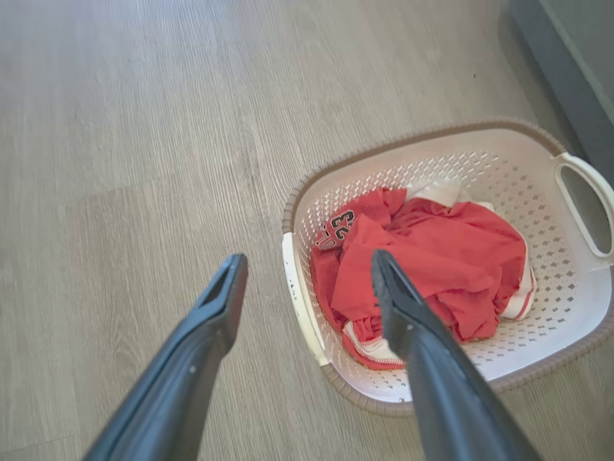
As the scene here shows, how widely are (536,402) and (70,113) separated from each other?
824 millimetres

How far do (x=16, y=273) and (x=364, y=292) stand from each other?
0.493 m

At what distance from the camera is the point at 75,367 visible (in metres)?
0.416

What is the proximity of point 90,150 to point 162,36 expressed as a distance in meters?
0.244

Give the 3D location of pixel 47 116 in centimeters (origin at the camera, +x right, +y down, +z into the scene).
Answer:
(-44.0, -19.3, 52.4)

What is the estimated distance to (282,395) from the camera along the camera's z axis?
39.9cm

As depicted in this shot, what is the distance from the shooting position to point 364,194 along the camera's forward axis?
371mm

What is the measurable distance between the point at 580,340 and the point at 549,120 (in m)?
0.397

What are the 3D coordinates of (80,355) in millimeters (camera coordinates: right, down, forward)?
(-299, 164, 419)

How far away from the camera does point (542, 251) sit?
34.1 centimetres

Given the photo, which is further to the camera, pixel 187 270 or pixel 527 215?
pixel 187 270

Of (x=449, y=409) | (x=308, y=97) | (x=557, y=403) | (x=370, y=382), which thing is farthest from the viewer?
(x=308, y=97)

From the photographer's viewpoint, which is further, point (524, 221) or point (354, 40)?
point (354, 40)

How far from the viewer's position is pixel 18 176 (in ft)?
1.632

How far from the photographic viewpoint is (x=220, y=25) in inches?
21.85

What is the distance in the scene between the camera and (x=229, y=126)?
1.653 feet

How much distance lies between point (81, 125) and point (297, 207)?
17.55 inches

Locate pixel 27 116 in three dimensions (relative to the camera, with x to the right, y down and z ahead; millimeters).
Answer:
(-477, -194, 525)

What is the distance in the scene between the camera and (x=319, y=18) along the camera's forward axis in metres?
0.551

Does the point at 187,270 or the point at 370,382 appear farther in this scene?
the point at 187,270

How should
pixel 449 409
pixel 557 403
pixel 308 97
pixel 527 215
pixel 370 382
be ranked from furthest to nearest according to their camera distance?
pixel 308 97
pixel 557 403
pixel 527 215
pixel 370 382
pixel 449 409

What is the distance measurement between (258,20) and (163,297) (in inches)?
19.68

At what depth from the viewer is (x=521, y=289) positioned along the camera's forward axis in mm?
356
